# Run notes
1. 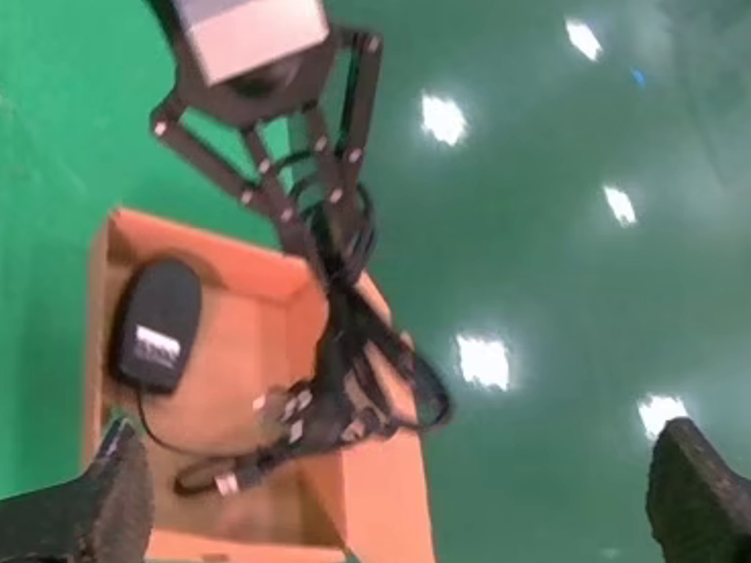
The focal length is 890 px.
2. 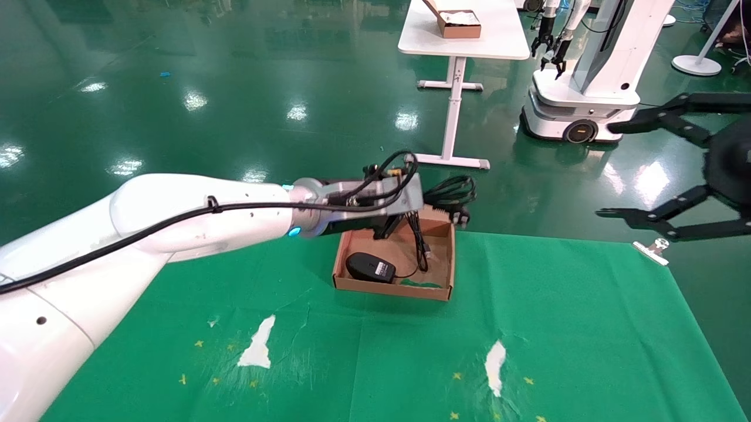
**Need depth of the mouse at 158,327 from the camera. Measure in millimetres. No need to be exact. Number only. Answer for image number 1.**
647

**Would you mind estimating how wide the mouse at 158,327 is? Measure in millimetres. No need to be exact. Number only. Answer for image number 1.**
60

